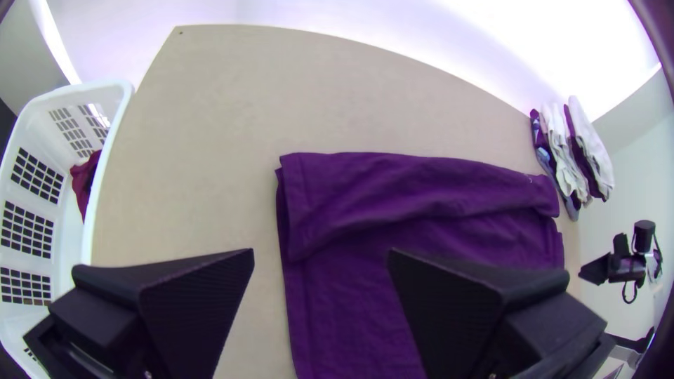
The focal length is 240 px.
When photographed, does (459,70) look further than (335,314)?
Yes

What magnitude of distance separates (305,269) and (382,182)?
13.2 cm

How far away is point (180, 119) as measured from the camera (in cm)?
26.4

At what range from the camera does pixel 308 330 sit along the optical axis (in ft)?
0.74

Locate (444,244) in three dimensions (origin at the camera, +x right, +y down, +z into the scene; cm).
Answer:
(16.3, 6.7, 28.5)

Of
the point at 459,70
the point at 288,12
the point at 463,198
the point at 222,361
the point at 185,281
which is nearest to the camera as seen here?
the point at 185,281

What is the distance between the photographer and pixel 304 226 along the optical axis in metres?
0.24

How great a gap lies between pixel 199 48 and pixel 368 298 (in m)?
0.43

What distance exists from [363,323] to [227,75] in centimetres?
36.7

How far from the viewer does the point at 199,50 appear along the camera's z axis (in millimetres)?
304

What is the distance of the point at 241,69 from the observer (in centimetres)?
30.7

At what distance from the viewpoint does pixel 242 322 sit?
215 millimetres

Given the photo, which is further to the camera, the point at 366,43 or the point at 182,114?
the point at 366,43

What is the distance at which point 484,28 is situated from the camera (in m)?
0.34

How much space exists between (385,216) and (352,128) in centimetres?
13.1

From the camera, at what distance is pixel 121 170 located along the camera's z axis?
0.23 metres

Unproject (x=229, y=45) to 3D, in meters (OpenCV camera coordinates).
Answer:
(-0.146, -0.239, 0.318)
